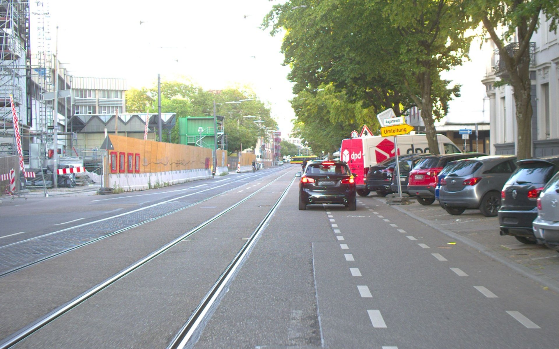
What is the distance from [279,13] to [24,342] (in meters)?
27.3

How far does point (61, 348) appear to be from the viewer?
8.22m

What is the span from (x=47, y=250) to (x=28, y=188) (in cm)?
3414

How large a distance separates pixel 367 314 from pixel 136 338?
98.2 inches

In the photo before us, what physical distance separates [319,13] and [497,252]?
1767 cm

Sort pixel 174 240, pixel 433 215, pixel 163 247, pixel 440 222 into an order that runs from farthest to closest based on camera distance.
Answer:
pixel 433 215 → pixel 440 222 → pixel 174 240 → pixel 163 247

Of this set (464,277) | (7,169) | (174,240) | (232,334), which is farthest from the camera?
(7,169)

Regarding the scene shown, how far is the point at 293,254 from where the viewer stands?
53.4ft

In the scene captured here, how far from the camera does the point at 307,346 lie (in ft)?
27.3

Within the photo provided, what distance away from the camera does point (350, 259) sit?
15.4m

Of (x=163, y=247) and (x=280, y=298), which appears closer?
(x=280, y=298)

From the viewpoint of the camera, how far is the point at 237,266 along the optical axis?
14459 millimetres

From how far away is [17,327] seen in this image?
932cm

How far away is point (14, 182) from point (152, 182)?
11.2m

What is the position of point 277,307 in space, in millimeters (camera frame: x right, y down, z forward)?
(-7, 1411, 10388)

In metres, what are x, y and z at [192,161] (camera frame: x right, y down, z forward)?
(-6.74, -0.73, 78.62)

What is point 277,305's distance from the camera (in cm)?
1057

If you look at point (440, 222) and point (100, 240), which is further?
point (440, 222)

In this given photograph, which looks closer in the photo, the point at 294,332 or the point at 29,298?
the point at 294,332

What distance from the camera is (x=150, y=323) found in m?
9.41

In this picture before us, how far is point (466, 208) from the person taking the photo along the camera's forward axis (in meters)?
25.6

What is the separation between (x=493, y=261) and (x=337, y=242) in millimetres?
4179

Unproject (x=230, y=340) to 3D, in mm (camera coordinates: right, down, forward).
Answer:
(-406, 1449, 8572)
